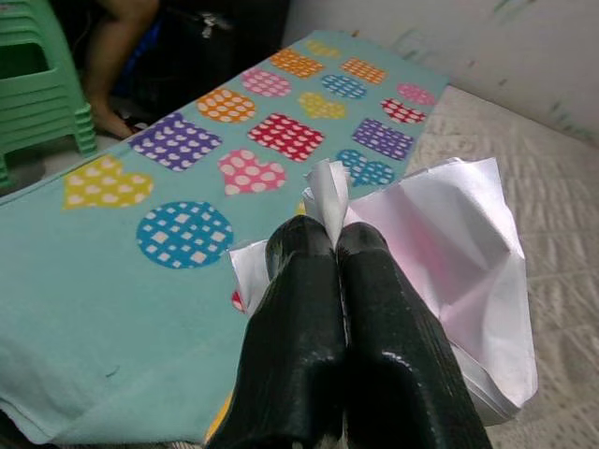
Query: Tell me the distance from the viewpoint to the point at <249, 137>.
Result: In this image, the depth of the point at <249, 137> is roughly 75.9 centimetres.
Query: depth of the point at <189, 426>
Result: In this image, the depth of the point at <189, 426> is roughly 36.4 centimetres.
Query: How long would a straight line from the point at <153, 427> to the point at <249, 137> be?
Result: Measured point to point, the point at <153, 427> and the point at <249, 137> are 54.3 centimetres apart.
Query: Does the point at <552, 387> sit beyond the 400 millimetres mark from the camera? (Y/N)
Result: Y
